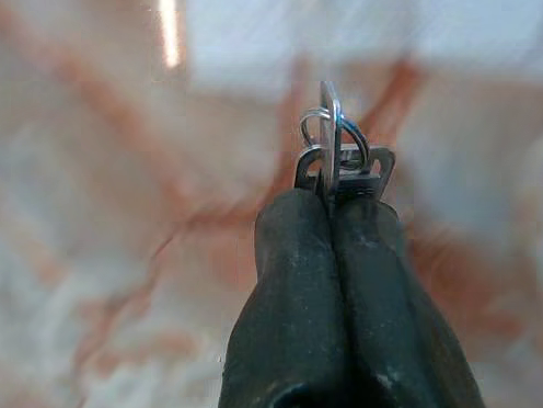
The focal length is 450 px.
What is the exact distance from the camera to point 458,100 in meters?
0.108

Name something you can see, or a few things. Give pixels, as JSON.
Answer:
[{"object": "silver metal key ring", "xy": [351, 129]}]

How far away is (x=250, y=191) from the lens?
0.492ft

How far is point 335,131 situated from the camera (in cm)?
10.3

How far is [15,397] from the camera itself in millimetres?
341

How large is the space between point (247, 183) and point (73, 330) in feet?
0.539

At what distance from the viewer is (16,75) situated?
0.554 feet

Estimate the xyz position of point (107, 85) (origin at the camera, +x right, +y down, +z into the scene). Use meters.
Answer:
(-0.055, -0.040, 0.153)

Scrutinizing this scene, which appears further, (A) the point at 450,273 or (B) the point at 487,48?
(A) the point at 450,273

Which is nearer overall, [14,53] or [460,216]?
[460,216]

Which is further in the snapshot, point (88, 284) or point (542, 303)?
point (88, 284)

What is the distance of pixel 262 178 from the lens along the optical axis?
145 millimetres

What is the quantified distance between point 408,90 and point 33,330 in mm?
261

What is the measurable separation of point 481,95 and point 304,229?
0.059 metres

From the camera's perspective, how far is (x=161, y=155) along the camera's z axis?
159mm

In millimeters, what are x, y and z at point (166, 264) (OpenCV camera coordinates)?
(-44, 25, 189)

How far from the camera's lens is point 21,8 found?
152mm

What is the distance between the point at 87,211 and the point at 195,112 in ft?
0.263
